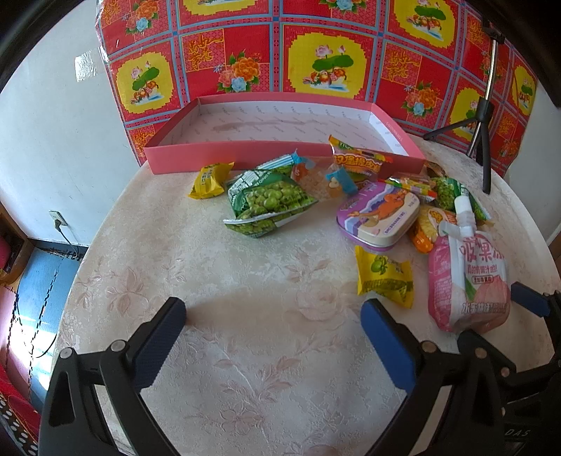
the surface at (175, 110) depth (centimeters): 28.9
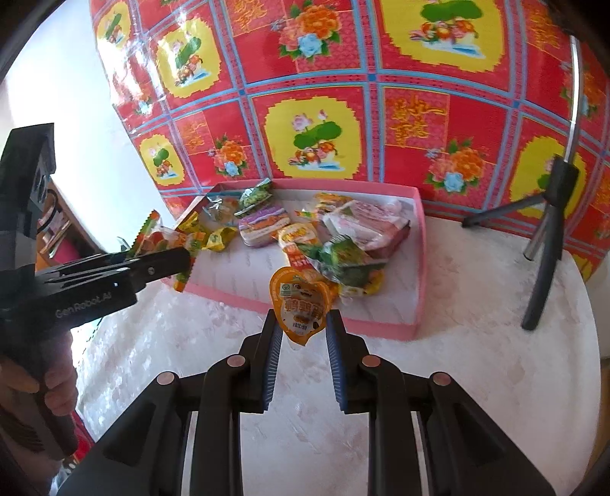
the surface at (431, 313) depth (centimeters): 17.8
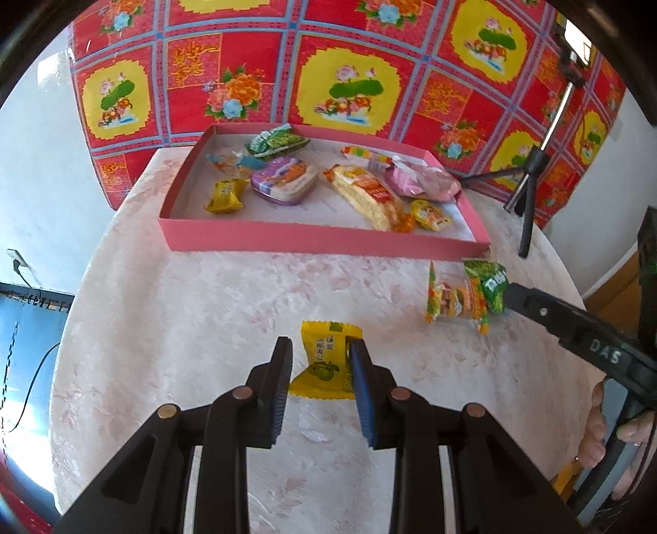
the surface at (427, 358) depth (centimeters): 15.7
